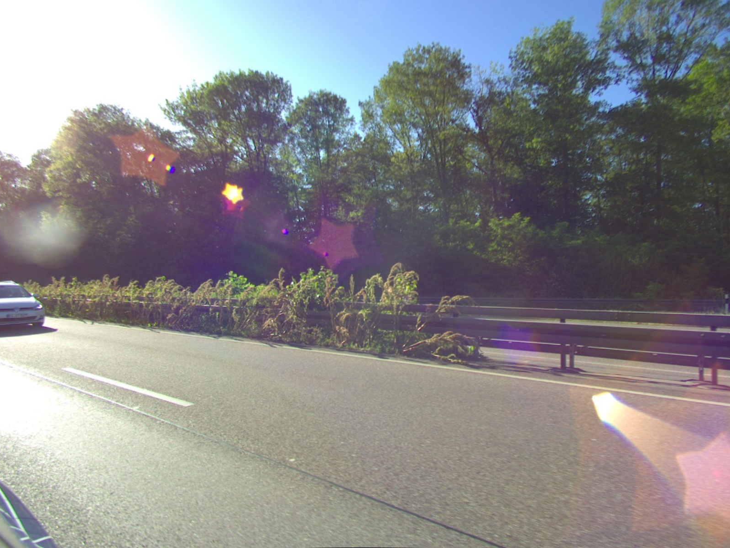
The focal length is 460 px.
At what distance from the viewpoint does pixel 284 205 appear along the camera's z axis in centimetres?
5329

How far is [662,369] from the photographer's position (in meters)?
9.42

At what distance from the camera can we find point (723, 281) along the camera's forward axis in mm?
36149

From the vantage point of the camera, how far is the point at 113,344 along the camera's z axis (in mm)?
10979

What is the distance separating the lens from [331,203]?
2657 inches

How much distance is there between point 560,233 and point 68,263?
59.1 metres

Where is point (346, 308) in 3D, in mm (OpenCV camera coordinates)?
(-406, 754, 10354)

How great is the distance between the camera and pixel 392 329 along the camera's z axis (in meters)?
9.28

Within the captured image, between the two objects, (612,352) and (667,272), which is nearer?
(612,352)

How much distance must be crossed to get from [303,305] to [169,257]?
152 ft

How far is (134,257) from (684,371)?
56.5 meters

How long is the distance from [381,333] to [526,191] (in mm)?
37956

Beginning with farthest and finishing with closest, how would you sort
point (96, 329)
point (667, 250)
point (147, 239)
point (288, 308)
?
point (147, 239) > point (667, 250) > point (96, 329) > point (288, 308)

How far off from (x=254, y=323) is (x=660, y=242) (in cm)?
3963

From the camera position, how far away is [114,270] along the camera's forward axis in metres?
55.8

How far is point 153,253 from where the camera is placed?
52.3 meters

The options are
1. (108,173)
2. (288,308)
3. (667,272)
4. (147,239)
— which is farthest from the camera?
(108,173)

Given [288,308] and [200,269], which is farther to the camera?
[200,269]

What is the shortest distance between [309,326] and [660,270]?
98.6 ft

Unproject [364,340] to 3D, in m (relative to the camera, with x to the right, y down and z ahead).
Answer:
(-0.01, 1.35, 9.53)

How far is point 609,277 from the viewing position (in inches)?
1275

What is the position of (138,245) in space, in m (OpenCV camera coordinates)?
(-26.73, -3.27, 53.68)

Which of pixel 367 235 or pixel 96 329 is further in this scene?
pixel 367 235
